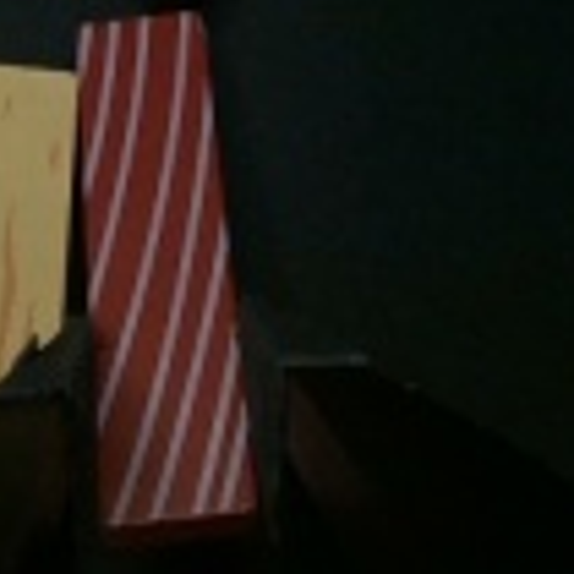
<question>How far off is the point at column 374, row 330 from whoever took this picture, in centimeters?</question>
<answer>16.2 cm</answer>
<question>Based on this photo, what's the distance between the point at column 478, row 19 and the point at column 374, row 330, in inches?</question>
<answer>1.9 in</answer>
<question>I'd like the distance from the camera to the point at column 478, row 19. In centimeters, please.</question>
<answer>16.8 cm</answer>
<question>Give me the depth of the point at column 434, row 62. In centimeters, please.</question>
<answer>16.6 cm</answer>
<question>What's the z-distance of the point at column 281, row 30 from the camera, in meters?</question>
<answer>0.162 m</answer>
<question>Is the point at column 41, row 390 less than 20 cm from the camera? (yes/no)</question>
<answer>yes</answer>
